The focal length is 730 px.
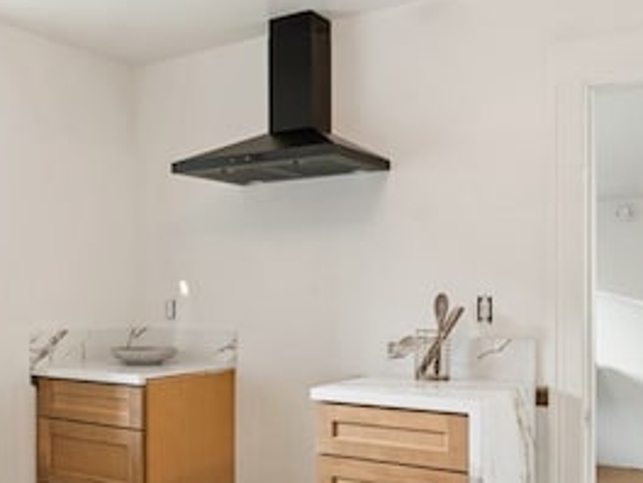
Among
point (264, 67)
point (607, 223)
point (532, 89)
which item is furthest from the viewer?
point (607, 223)

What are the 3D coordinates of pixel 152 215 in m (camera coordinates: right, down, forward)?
(-0.85, -0.12, 3.63)

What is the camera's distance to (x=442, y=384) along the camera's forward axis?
2.62m

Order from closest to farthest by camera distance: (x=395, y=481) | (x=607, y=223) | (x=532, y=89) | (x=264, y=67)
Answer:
(x=395, y=481) → (x=532, y=89) → (x=264, y=67) → (x=607, y=223)

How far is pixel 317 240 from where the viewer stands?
3.17m

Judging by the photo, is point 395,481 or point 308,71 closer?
point 395,481

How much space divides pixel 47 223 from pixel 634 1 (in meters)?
2.44

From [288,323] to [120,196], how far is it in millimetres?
1101

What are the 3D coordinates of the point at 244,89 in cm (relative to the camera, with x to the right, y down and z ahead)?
(-36, -68, 340)

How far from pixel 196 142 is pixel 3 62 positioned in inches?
35.3

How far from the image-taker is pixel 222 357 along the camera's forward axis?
3.37 m

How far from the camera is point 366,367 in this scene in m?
3.00

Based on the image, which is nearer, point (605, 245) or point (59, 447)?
point (59, 447)

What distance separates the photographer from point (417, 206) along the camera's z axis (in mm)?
2947

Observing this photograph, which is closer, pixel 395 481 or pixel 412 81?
pixel 395 481

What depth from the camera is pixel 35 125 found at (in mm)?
3201

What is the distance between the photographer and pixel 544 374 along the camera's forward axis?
8.61ft

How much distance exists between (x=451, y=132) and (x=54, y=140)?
5.70 ft

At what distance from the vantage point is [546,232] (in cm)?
267

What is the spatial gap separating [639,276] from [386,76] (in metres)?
3.73

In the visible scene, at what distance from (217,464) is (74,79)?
188 cm

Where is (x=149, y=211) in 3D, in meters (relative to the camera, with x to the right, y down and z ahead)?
(-0.86, -0.14, 3.64)

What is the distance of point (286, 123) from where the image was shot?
9.85ft
